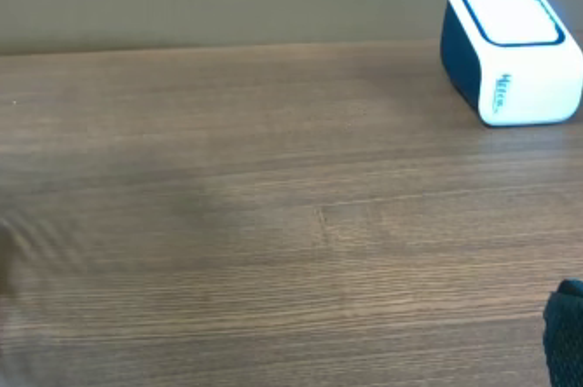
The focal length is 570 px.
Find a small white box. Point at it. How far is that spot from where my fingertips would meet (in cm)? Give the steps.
Where the fingertips would meet: at (253, 315), depth: about 9.5 cm
Small white box: at (512, 58), depth: about 45.0 cm
Forward = object depth - fingertip depth = 45.0 - 9.5 = 35.5 cm
Right of the fingertips: about 20.3 cm
Down from the fingertips: about -7.9 cm
Total distance = sqrt(forward^2 + right^2 + down^2) = sqrt(35.5^2 + 20.3^2 + (-7.9)^2) = 41.7 cm
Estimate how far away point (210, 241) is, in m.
0.359
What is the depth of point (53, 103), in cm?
51.9
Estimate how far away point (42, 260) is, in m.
0.345
